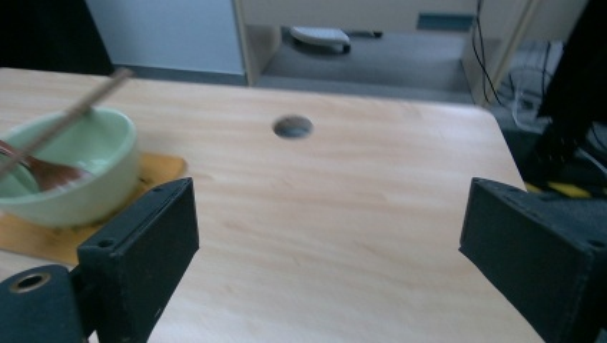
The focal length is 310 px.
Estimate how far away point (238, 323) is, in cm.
22.0
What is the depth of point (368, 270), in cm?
24.7
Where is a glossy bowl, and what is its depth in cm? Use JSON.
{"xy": [99, 189], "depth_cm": 24.4}
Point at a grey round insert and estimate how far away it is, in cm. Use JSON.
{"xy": [294, 126], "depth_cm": 39.2}
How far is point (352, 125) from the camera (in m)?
0.39
